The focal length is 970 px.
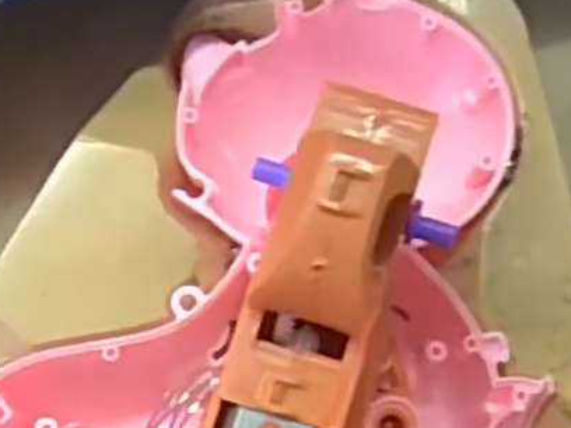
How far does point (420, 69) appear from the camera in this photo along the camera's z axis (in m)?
0.23

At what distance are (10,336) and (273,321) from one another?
6.5 cm

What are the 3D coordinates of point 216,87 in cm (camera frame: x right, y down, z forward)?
(-1.6, -2.9, 23.4)

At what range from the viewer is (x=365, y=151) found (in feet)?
0.54

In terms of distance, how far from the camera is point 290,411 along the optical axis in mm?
166

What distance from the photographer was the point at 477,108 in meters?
0.23

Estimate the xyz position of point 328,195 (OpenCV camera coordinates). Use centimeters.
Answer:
(0.7, -0.3, 16.2)

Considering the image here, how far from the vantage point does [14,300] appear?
206mm

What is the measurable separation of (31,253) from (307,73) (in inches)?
3.15

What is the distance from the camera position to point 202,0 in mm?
247

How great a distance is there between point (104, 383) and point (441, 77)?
10.6cm

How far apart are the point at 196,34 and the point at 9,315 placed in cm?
8.5

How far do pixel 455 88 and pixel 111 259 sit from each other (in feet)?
0.29

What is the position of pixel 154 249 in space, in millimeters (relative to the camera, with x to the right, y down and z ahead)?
(-28, 8, 208)

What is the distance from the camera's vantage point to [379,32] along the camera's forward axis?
230 millimetres

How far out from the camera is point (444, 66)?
0.23 metres

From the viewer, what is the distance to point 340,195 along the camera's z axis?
0.16 meters
